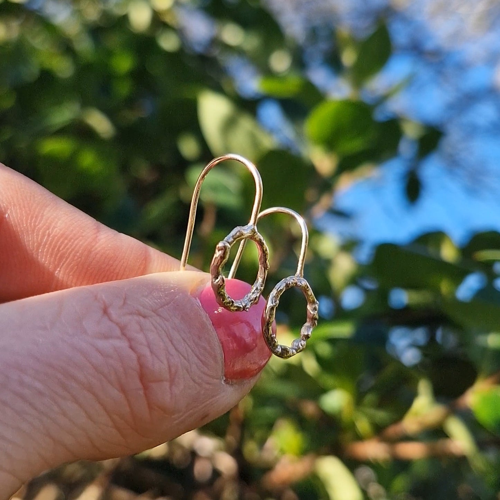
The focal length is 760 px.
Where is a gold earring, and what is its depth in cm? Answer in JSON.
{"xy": [230, 241], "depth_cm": 9.8}
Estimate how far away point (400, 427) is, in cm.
13.8
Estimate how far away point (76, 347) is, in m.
0.100
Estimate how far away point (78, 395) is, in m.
0.100
